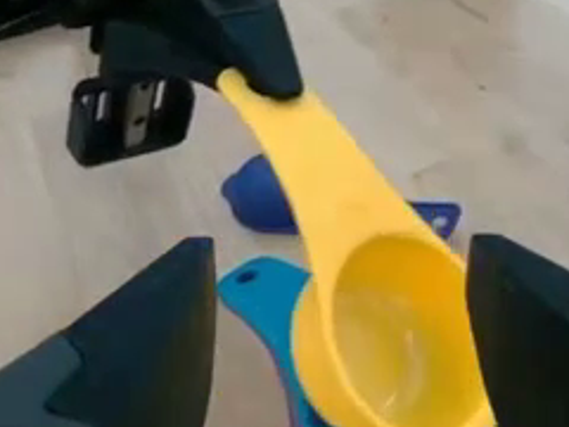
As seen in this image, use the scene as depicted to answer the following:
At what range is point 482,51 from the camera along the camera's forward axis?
514 mm

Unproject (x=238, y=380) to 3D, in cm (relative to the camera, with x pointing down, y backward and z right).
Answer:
(7.2, -34.5, -2.1)

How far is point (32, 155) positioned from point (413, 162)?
0.780 ft

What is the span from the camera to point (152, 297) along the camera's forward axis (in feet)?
0.28

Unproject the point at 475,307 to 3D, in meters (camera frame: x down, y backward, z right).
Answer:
(0.012, -0.105, 0.025)

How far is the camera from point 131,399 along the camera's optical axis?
0.07 metres

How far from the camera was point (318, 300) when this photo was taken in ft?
0.73

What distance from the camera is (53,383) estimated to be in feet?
0.21

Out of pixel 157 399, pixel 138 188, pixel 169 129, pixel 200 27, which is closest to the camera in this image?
pixel 157 399

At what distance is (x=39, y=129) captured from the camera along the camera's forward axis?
0.50 metres

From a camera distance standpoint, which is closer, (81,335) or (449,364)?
(81,335)

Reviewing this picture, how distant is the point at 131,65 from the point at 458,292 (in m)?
0.14

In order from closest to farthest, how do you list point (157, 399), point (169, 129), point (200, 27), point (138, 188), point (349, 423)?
point (157, 399) → point (349, 423) → point (200, 27) → point (169, 129) → point (138, 188)

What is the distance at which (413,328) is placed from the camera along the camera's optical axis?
24.9 cm

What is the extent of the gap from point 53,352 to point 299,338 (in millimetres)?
169

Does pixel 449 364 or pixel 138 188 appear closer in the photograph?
pixel 449 364

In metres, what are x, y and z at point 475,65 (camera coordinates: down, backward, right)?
(-0.098, -0.503, 0.126)

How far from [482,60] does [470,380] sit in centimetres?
31.4

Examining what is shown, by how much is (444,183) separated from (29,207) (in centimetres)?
23.7

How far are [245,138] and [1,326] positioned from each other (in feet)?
0.58

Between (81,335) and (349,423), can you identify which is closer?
(81,335)

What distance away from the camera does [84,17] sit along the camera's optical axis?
11.19 inches

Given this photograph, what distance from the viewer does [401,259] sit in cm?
24.2
